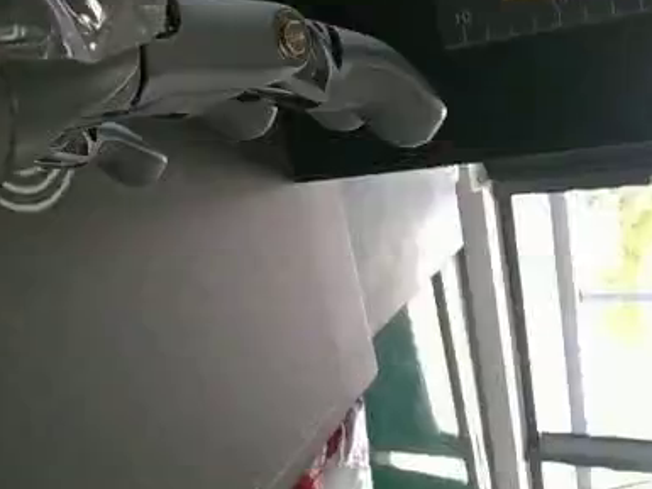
> distance camera pixel <398, 19>
I need it in mm. No need to be exact. Reply in plain English.
The camera is 347 mm from pixel <398, 19>.
> If you stretched a string from pixel <510, 17> straight to pixel <541, 122>, how long would it be? I need it in mm. No need to be exact. Reply in plain English.
Looks like 47 mm.
> depth of pixel <410, 16>
I need it in mm. No need to be exact. Reply in plain English.
The camera is 343 mm from pixel <410, 16>.
> depth of pixel <580, 120>
I need it in mm. No need to be exact. Reply in plain English.
It's about 326 mm away.
> Check: pixel <512, 51> nearer than 530 mm to camera? Reply YES or NO.
YES
> How much distance separates the camera from pixel <541, 122>? I need it in mm. No need to be exact. Reply in plain English.
About 334 mm from the camera.
